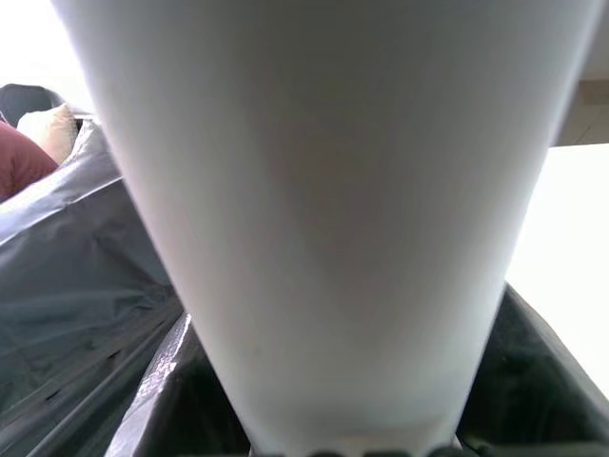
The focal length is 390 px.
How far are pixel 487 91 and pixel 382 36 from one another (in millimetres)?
13

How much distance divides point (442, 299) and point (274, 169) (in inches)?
1.16

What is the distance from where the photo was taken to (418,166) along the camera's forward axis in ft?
0.133

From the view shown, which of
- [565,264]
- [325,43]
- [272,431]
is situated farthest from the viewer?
[565,264]

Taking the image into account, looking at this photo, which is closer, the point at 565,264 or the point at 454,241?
the point at 454,241

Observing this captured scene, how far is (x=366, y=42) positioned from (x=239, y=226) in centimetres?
2.4

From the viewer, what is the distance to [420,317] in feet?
0.173

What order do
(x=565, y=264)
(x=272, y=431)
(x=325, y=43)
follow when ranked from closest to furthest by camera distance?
1. (x=325, y=43)
2. (x=272, y=431)
3. (x=565, y=264)

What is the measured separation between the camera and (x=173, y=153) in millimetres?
44

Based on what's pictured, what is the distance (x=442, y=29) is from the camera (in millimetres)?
35

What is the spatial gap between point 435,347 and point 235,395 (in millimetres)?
31

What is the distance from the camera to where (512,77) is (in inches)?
1.53

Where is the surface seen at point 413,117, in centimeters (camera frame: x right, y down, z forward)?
(1.1, -1.1, 3.8)

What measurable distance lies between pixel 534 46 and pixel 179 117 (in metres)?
0.037

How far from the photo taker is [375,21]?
0.112ft

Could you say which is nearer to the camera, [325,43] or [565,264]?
[325,43]

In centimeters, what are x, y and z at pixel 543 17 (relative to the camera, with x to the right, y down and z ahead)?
(2.3, -2.0, 3.7)

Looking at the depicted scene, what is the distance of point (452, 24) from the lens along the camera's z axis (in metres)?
0.035

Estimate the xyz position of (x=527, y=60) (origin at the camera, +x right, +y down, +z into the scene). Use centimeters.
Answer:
(2.2, -1.6, 3.9)

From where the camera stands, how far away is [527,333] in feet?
0.203

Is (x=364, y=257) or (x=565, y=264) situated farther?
(x=565, y=264)

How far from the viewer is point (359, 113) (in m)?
0.038
